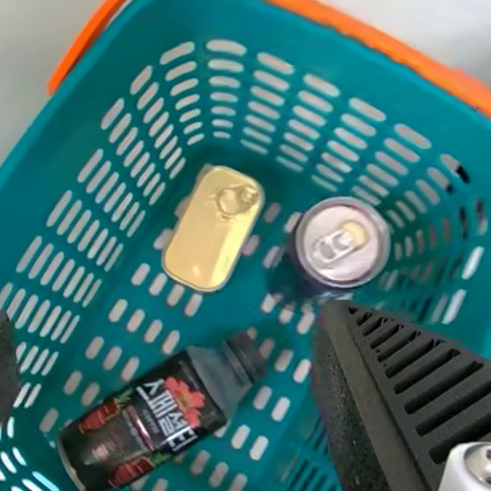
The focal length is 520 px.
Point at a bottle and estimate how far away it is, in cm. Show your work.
Location: (187, 397)
Endpoints: (67, 472), (259, 353)
Apparent span = √((259 - 67)² + (472 - 353)²) = 226 px
Actual span ≈ 16.4 cm
Depth = focal length × actual span / apparent span = 520 × 16.4 / 226 = 37.7 cm
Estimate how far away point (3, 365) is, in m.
0.111
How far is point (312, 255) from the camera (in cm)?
30.8
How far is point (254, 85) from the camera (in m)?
0.373
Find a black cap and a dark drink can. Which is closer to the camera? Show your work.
Black cap: pixel (243, 350), depth ≈ 39.4 cm
Dark drink can: pixel (337, 246), depth ≈ 30.7 cm
Depths: 30.7 < 39.4
Answer: dark drink can
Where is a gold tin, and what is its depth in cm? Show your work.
Location: (202, 252)
Endpoints: (186, 285), (241, 173)
Apparent span = √((241 - 186)² + (285 - 173)²) = 125 px
Actual span ≈ 10.1 cm
Depth = focal length × actual span / apparent span = 520 × 10.1 / 125 = 42.0 cm
